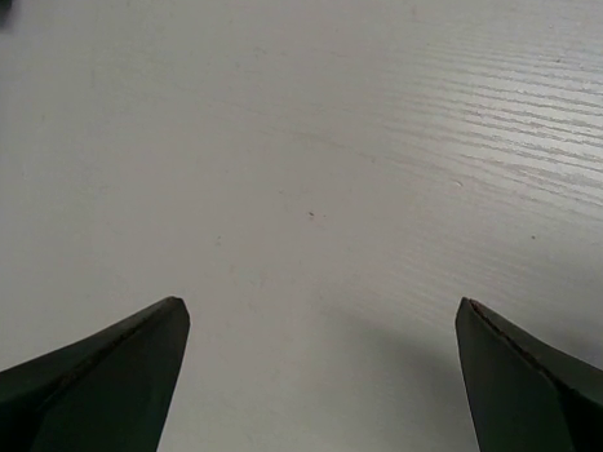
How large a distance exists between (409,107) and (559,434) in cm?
20.0

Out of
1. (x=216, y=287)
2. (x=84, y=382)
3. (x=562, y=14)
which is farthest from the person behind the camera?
(x=216, y=287)

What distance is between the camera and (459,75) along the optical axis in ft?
0.785

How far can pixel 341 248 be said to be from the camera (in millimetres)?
274

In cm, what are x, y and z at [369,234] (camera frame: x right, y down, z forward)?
(3.6, 0.5, 26.5)

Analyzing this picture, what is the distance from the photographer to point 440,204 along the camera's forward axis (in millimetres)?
244

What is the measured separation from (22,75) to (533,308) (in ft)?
1.388

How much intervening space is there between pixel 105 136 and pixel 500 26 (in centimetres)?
27.7

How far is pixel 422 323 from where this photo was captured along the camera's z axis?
249 millimetres

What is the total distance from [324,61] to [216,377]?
0.667 feet

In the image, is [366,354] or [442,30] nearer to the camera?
[442,30]

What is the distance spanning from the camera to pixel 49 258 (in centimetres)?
41.7

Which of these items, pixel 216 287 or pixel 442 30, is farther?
pixel 216 287

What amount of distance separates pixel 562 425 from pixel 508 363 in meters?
0.026

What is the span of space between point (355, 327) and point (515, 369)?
6.93 inches

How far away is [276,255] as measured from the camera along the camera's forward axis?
11.70 inches

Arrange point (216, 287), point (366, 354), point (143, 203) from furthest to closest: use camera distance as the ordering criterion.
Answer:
point (143, 203) > point (216, 287) > point (366, 354)

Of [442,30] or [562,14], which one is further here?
[442,30]

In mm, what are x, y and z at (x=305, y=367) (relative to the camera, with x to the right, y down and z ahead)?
(3, 81, 287)

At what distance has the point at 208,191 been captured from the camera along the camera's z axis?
0.325 metres

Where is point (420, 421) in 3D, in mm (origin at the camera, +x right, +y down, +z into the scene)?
(61, 100, 250)

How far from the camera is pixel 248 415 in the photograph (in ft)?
1.018

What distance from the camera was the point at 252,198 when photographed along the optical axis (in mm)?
307
